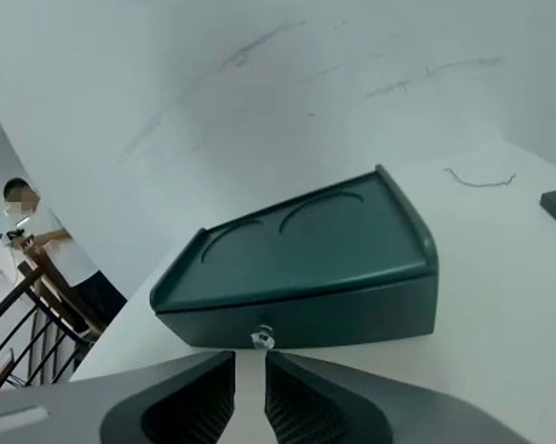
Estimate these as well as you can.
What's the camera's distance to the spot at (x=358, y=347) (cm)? Roughly 14.8 cm from the viewpoint.
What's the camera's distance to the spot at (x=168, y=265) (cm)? Roughly 46.3 cm from the viewpoint.
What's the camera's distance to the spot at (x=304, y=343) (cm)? Roughly 16.2 cm from the viewpoint.
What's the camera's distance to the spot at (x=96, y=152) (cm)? Roughly 47.3 cm from the viewpoint.
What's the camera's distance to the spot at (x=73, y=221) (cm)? Roughly 65.2 cm from the viewpoint.
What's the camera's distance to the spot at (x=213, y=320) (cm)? Roughly 16.9 cm from the viewpoint.
